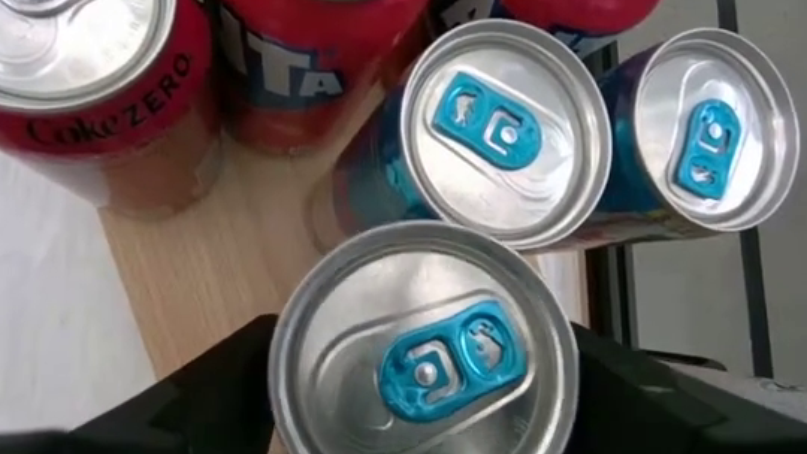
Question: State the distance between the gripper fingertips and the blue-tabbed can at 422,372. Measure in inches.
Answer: approximately 1.1 in

